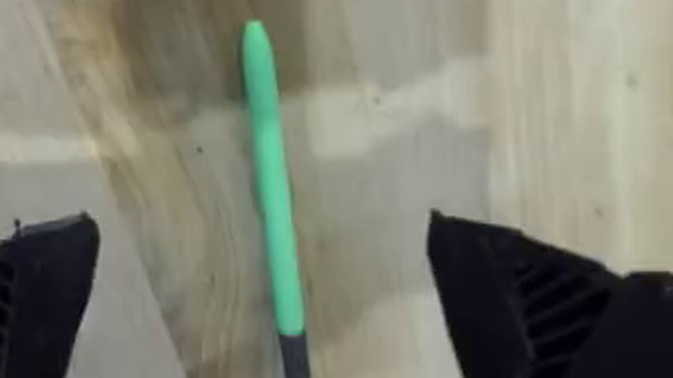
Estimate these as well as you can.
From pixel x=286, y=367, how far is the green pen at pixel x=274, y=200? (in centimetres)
7.0 cm or so.
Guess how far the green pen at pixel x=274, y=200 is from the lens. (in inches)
Around 9.7 in.
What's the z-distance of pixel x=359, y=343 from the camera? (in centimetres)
Close to 29.7 cm.
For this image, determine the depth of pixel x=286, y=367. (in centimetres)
The camera is 27.6 cm from pixel x=286, y=367.
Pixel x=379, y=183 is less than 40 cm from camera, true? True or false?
true
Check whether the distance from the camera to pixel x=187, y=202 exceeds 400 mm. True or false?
false
